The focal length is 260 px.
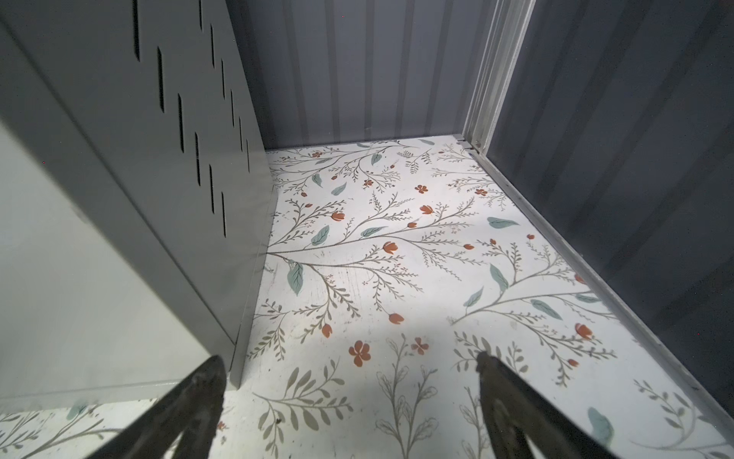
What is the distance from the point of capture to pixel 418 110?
45.5cm

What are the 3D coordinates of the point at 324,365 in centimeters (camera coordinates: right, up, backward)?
(-2.1, -9.8, -18.9)

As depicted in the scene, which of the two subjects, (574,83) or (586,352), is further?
(574,83)

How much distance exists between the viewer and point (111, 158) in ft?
0.295

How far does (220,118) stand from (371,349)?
195 millimetres

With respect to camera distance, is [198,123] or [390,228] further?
[390,228]

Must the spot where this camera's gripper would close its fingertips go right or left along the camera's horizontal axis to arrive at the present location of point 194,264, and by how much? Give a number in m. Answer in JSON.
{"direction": "left", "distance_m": 0.083}

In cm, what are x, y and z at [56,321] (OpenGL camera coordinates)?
(-13.1, -4.1, -11.4)

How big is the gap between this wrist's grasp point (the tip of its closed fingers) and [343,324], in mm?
119

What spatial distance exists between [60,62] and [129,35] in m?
0.040

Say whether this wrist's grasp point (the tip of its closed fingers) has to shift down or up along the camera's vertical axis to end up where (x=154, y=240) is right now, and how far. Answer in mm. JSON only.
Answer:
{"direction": "up", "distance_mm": 44}

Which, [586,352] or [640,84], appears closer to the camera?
[586,352]

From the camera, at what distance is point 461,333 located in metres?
0.202

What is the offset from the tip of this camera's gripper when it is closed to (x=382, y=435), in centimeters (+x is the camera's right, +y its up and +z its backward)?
(1.9, -7.2, -6.5)

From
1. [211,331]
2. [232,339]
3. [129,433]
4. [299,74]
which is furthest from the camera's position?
[299,74]

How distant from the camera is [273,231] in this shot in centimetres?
28.9

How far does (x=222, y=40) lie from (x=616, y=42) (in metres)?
0.364

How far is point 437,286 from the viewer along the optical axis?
0.763 feet

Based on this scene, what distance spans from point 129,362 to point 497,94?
1.741 feet

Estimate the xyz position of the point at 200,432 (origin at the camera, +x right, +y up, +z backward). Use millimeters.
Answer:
(-48, -62, -81)

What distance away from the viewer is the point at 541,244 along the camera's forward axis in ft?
0.867

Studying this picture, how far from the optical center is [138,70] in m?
0.108

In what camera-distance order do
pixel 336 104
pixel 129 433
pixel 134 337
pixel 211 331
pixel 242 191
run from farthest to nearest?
pixel 336 104 → pixel 242 191 → pixel 211 331 → pixel 134 337 → pixel 129 433

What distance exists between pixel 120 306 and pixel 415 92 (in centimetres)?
45.4

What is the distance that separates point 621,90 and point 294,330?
37.2cm

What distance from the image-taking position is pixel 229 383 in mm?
170

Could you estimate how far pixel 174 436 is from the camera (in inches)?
2.71
